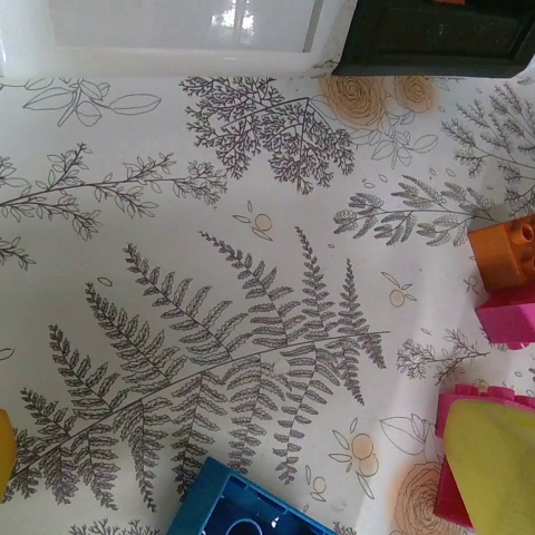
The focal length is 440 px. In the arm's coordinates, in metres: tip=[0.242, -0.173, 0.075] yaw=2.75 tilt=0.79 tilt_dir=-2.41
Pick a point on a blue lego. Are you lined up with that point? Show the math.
Blue lego: at (224, 504)
Where the gripper would land if lowered vertically: (156, 409)
Gap right in the image ≈ 0.018 m
Gap up in the image ≈ -0.027 m
Image right, in the arm's axes = (cos(yaw), sin(yaw)) = (cos(2.75), sin(2.75)) = (-0.924, 0.382)
Image up, in the arm's axes = (-sin(yaw), cos(yaw)) = (-0.382, -0.924)
Move = gap right · image right + gap up · image up = 0.018 · (-0.924, 0.382) + (-0.027) · (-0.382, -0.924) = (-0.006, 0.032) m
Goal = tip + move = (0.242, -0.173) + (-0.006, 0.032) = (0.236, -0.141) m
Length of the move = √((-0.006)² + 0.032²) = 0.033 m
Lined up (within 0.02 m)? 0.033 ≥ 0.02, so no
